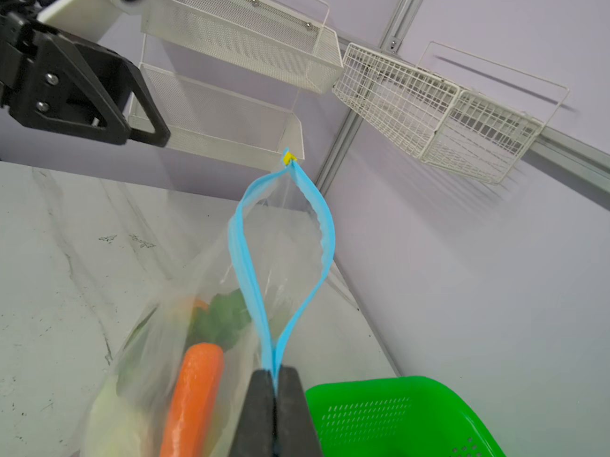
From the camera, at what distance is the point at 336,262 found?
776mm

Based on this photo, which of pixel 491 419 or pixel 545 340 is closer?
pixel 545 340

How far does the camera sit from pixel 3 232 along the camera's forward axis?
1.394ft

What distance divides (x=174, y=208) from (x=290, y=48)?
374mm

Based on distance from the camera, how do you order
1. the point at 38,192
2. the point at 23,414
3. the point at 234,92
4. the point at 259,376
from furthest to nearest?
1. the point at 234,92
2. the point at 38,192
3. the point at 23,414
4. the point at 259,376

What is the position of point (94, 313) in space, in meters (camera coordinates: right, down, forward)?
(-0.283, 0.107, 0.402)

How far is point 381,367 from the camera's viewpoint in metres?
0.560

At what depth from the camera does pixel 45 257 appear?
1.400 ft

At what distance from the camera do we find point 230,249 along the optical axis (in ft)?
0.334

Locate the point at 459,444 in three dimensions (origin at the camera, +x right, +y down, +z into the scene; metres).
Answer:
(0.184, 0.244, 0.426)

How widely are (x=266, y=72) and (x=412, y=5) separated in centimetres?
36.3

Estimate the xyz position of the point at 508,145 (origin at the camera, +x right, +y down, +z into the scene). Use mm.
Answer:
(274, -108, 456)

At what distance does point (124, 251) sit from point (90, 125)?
33.4 cm

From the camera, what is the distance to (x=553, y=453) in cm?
40.3

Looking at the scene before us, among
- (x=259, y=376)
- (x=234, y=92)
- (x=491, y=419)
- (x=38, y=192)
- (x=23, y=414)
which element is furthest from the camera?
(x=234, y=92)

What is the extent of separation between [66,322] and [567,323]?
59.9 centimetres

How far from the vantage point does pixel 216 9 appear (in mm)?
525

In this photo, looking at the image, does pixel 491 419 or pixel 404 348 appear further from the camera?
pixel 404 348

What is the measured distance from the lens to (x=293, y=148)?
2.163ft

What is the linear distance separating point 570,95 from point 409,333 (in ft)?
1.286

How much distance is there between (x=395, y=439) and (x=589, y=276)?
289mm

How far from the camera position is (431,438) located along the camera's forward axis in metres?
0.445

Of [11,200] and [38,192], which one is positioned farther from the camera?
[38,192]
